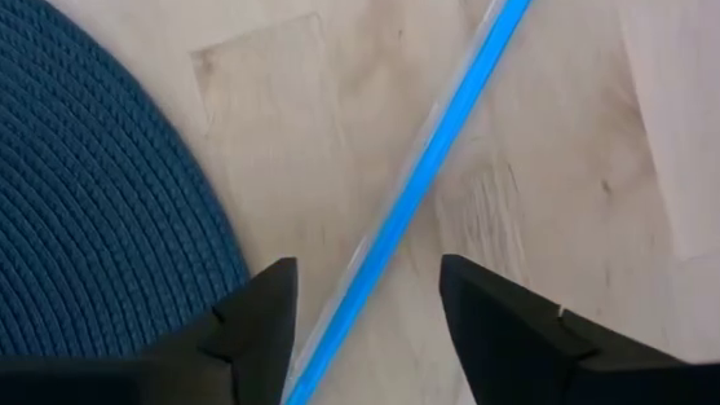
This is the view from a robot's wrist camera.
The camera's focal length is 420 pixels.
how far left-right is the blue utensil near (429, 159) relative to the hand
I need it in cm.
My estimate is 2.3 cm to the right.
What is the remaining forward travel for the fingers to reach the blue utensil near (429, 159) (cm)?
3.9 cm from the fingertips.
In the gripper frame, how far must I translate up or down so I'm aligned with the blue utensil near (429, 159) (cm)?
That's 1.9 cm up, gripper frame.
